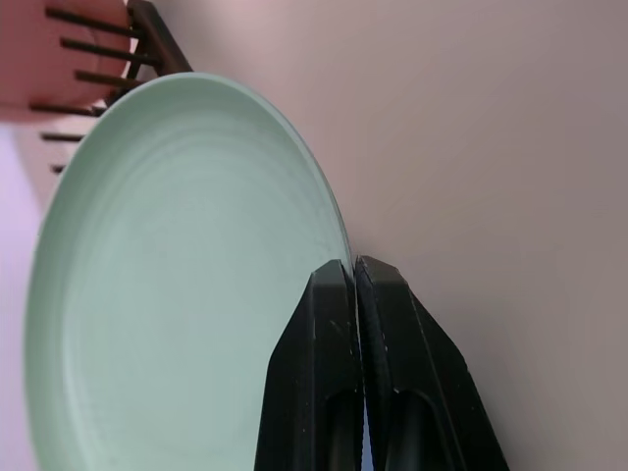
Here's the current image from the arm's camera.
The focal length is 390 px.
Say the depth of the spot at pixel x=298, y=316.
Answer: Maybe 0.075 metres.
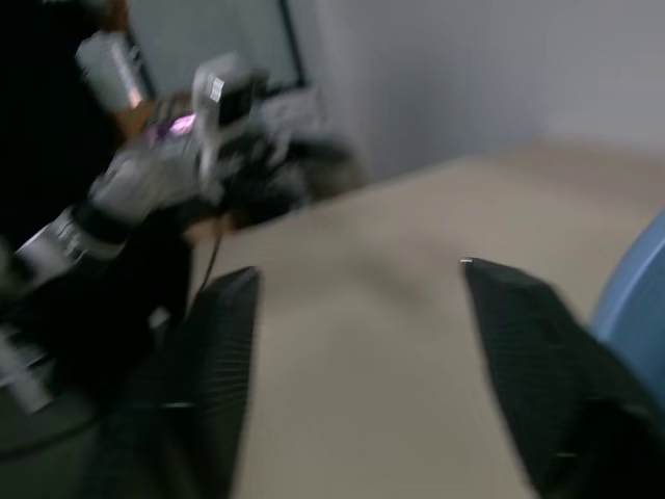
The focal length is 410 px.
Say the depth of the spot at pixel x=228, y=281.
Answer: Maybe 0.083 metres.
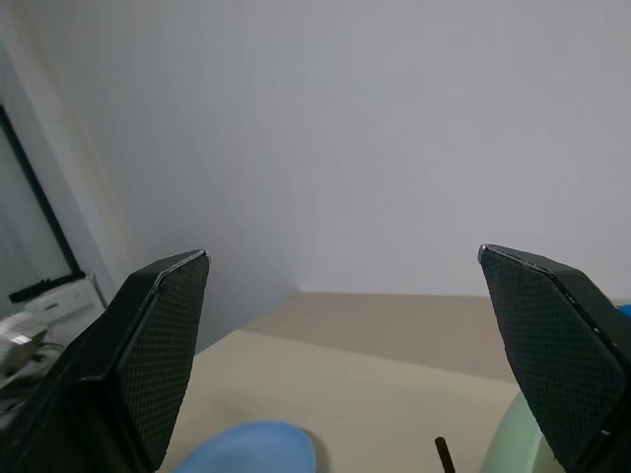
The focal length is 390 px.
Say the depth of the spot at pixel x=76, y=342.
Answer: Maybe 0.062 metres.
